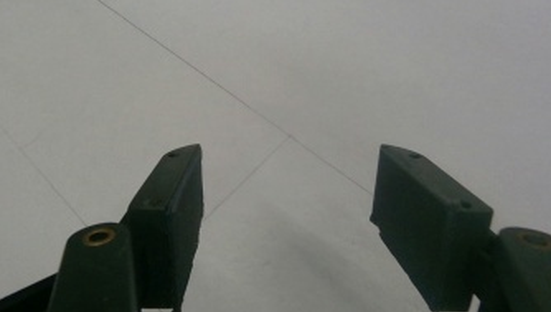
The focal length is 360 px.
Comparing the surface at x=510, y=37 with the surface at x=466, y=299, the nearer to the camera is the surface at x=466, y=299.
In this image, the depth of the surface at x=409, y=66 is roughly 19.4 centimeters.
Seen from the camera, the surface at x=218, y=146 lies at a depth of 17.1 centimeters.
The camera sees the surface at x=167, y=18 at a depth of 21.5 centimeters.
